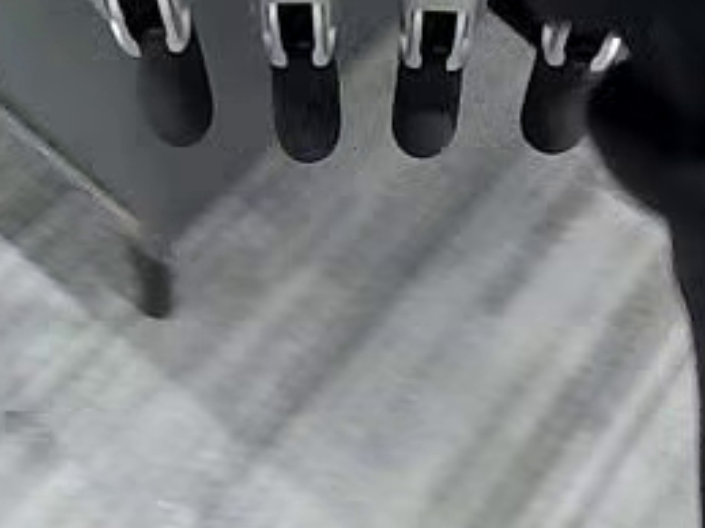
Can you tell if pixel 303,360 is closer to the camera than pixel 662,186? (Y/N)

N

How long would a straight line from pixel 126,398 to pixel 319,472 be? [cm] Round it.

Straight line: 15 cm.

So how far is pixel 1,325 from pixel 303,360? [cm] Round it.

I get 22 cm.

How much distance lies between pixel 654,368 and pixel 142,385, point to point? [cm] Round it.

Somewhere around 42 cm.

